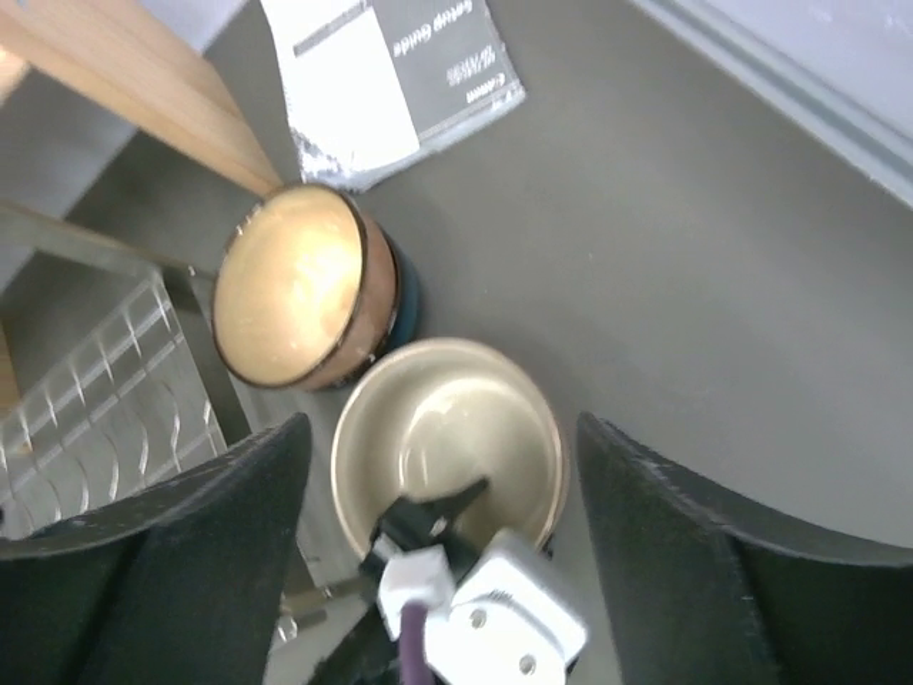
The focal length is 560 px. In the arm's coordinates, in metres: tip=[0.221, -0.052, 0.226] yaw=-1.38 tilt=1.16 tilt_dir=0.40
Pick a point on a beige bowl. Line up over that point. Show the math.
Beige bowl: pixel (445, 414)
Spot straight below the gripper: (598, 457)
Error right in the image ≈ -0.099 m
Error up in the image ≈ 0.029 m
Image right, in the arm's axes = (cos(yaw), sin(yaw)) = (cos(-1.38), sin(-1.38)) = (0.190, -0.982)
Image up, in the arm's axes = (-sin(yaw), cos(yaw)) = (0.982, 0.190)
Move = error right · image right + error up · image up = -0.099 · (0.190, -0.982) + 0.029 · (0.982, 0.190) = (0.010, 0.103) m
New position = tip + move = (0.221, -0.052) + (0.010, 0.103) = (0.231, 0.051) m
Distance to move = √(0.010² + 0.103²) = 0.103 m
Lined up before the move (within 0.02 m)? 0.103 ≥ 0.02, so no
